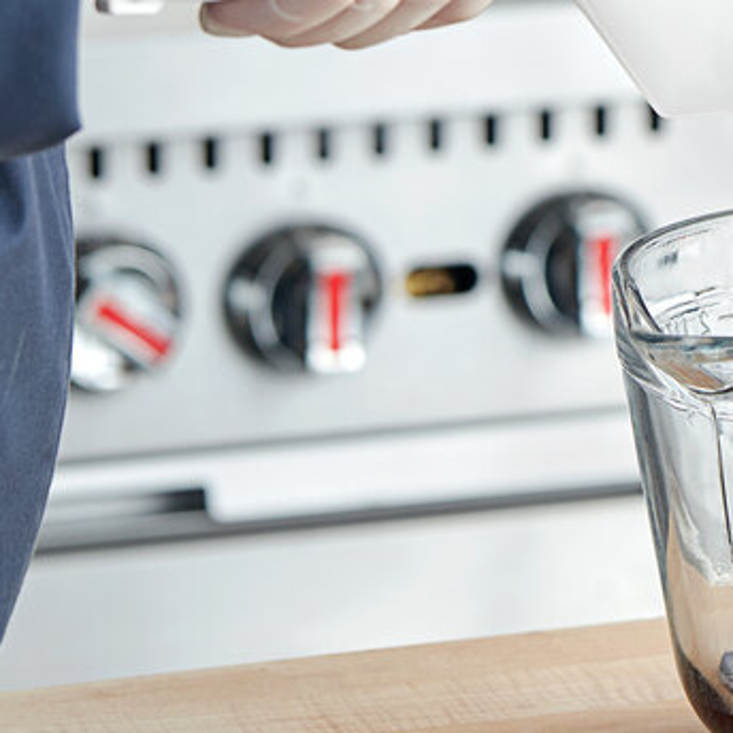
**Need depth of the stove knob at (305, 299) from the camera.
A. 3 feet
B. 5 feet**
B

